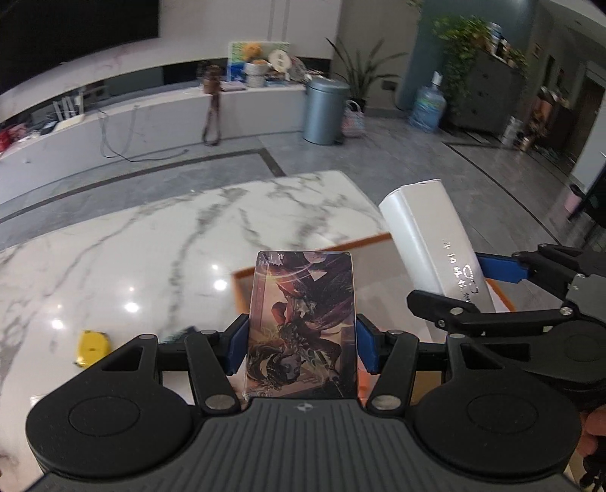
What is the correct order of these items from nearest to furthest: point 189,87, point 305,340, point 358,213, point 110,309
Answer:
1. point 305,340
2. point 110,309
3. point 358,213
4. point 189,87

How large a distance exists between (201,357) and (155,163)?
1.54 metres

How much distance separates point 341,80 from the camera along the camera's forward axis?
1.75m

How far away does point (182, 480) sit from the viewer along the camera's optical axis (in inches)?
1.32

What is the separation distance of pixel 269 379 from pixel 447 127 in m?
2.86

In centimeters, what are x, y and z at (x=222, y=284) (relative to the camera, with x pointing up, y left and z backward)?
(-4.5, 11.4, -38.1)

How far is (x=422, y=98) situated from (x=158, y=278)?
2457mm

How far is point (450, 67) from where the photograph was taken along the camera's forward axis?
1.86 meters

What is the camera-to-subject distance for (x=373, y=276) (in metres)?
0.38

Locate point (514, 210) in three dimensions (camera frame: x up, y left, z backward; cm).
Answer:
(27.3, -138.2, -146.9)

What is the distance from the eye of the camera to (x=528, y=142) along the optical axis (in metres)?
2.67

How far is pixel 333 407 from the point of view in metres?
0.06

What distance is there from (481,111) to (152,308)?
10.107 feet

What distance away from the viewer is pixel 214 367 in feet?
0.24

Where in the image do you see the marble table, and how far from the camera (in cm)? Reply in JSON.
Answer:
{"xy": [151, 249], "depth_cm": 40.6}

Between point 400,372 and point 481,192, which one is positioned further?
point 481,192

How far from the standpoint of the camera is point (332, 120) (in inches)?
59.89

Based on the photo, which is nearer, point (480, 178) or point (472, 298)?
point (472, 298)

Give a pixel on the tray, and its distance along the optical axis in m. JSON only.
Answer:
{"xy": [383, 273], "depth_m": 0.382}
